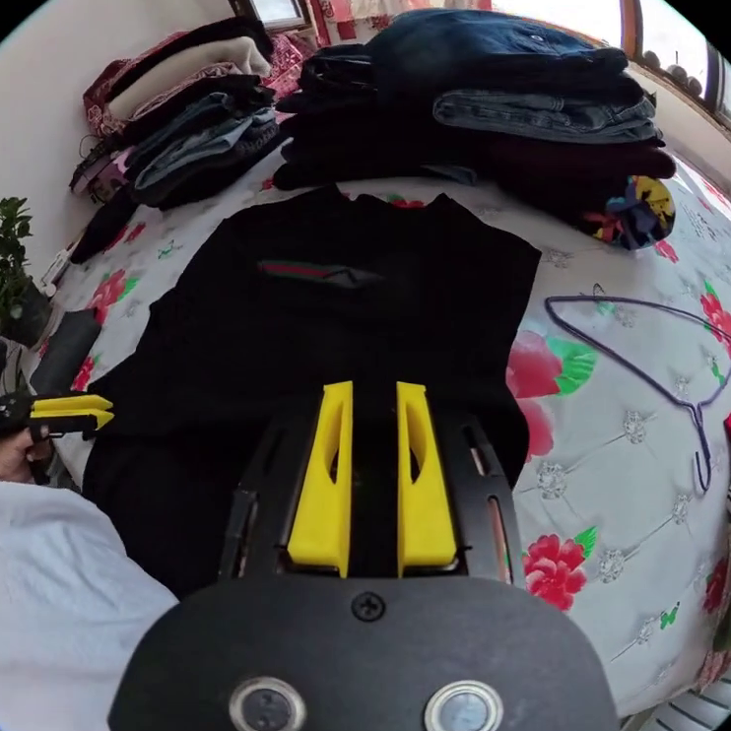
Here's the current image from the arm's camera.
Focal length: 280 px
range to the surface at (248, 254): 0.393m
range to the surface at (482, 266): 0.314m
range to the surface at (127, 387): 0.323m
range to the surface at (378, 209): 0.400m
